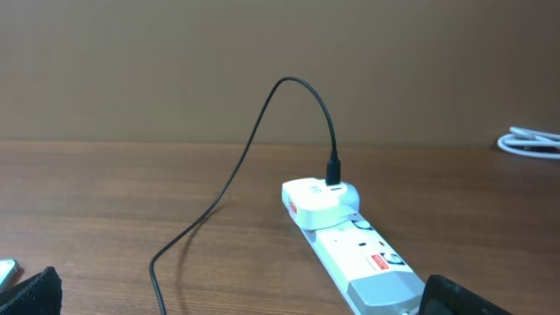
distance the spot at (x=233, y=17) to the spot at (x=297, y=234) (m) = 0.337
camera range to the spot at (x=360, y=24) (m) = 0.556
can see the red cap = No
